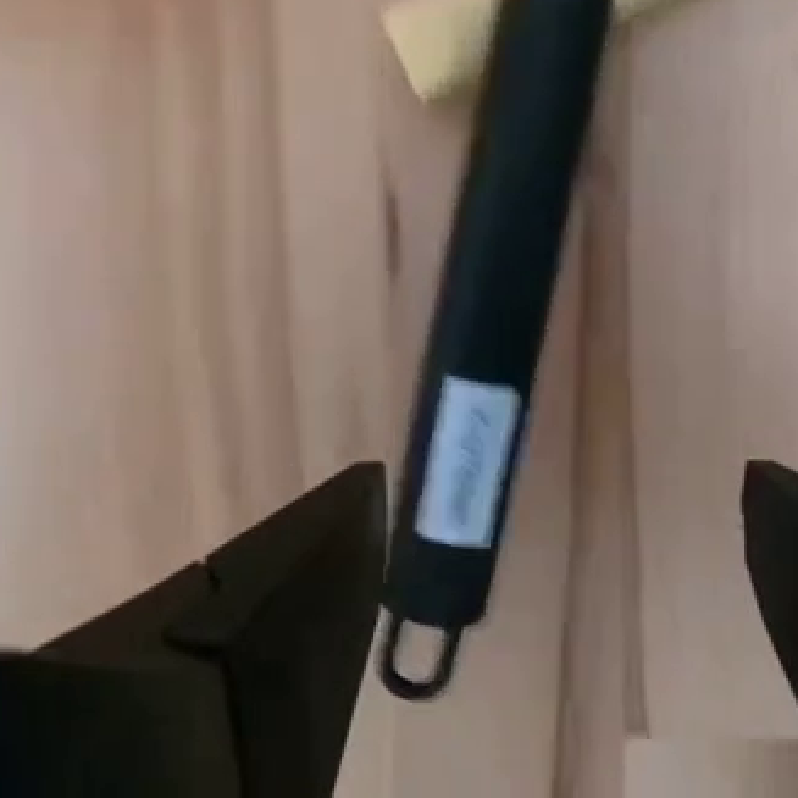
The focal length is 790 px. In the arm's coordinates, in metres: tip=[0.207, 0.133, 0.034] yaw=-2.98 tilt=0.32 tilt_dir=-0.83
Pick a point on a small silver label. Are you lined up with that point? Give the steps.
Small silver label: at (477, 408)
Where the gripper would land: (593, 442)
Gap right in the picture ≈ -0.017 m
Gap up in the picture ≈ 0.011 m
Picture right, in the arm's axes = (cos(yaw), sin(yaw)) = (cos(-2.98), sin(-2.98)) = (-0.987, -0.161)
Picture up, in the arm's axes = (-sin(yaw), cos(yaw)) = (0.161, -0.987)
Move = gap right × picture right + gap up × picture up = -0.017 × (-0.987, -0.161) + 0.011 × (0.161, -0.987) = (0.019, -0.008) m
Target = tip + move = (0.207, 0.133) + (0.019, -0.008) = (0.226, 0.125) m
Distance to move = √(0.019² + (-0.008)²) = 0.021 m
Lined up (within 0.02 m)? 0.021 ≥ 0.02, so no
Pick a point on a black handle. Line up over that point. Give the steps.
Black handle: at (552, 25)
Where the gripper would land: (593, 442)
Gap right in the picture ≈ -0.005 m
Gap up in the picture ≈ 0.073 m
Picture right, in the arm's axes = (cos(yaw), sin(yaw)) = (cos(-2.98), sin(-2.98)) = (-0.987, -0.161)
Picture up, in the arm's axes = (-sin(yaw), cos(yaw)) = (0.161, -0.987)
Move = gap right × picture right + gap up × picture up = -0.005 × (-0.987, -0.161) + 0.073 × (0.161, -0.987) = (0.017, -0.071) m
Target = tip + move = (0.207, 0.133) + (0.017, -0.071) = (0.224, 0.062) m
Distance to move = √(0.017² + (-0.071)²) = 0.073 m
Already lined up (within 0.02 m)? 0.073 ≥ 0.02, so no
